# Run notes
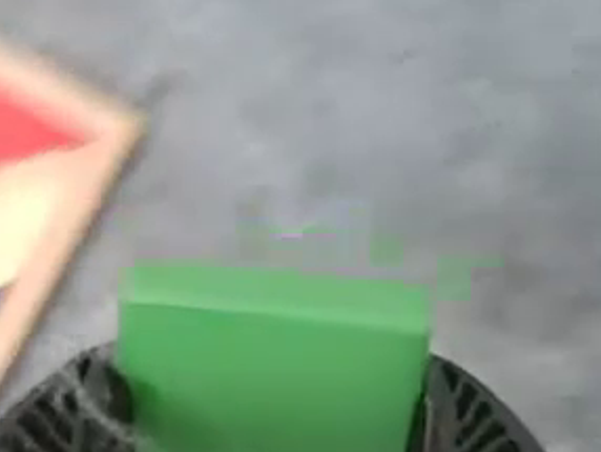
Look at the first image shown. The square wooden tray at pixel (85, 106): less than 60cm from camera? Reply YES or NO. YES.
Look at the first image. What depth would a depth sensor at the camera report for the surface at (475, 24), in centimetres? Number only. 31.4
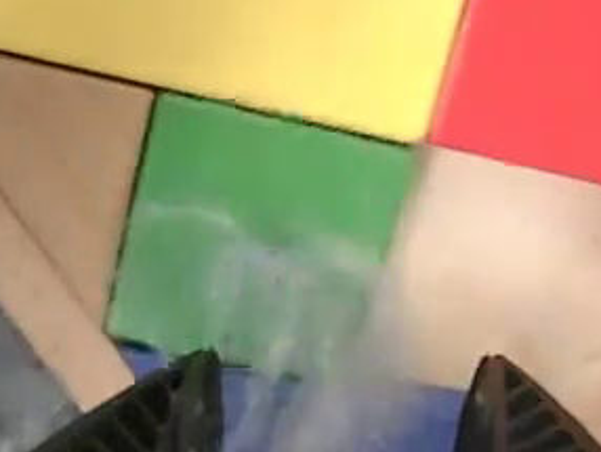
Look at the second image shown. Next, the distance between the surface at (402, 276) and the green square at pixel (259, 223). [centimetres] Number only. 2.4
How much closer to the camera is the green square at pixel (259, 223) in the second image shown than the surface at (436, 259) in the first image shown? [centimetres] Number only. 17.5
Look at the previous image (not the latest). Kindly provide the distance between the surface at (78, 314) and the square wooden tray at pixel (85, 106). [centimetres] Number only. 6.3
